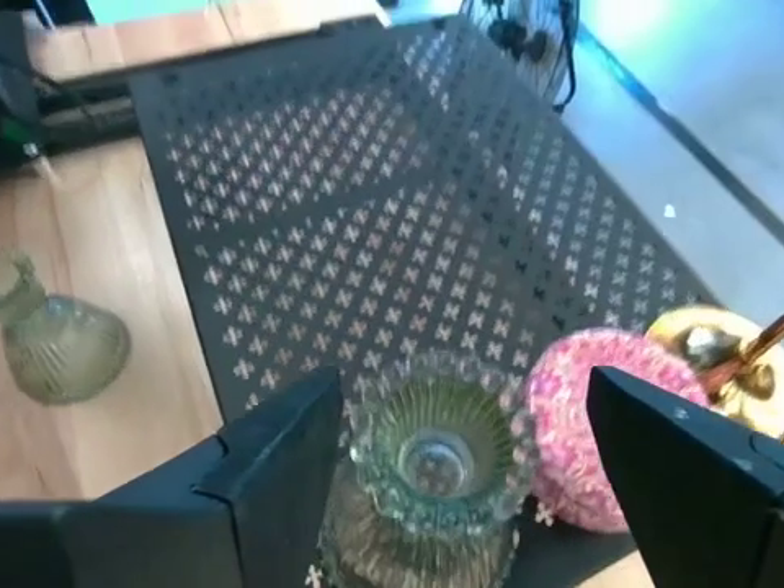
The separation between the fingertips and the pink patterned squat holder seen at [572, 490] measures 7 cm.
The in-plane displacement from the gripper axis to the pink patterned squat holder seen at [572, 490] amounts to 3 cm right and 5 cm down.
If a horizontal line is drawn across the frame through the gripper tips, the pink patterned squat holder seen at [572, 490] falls below it.
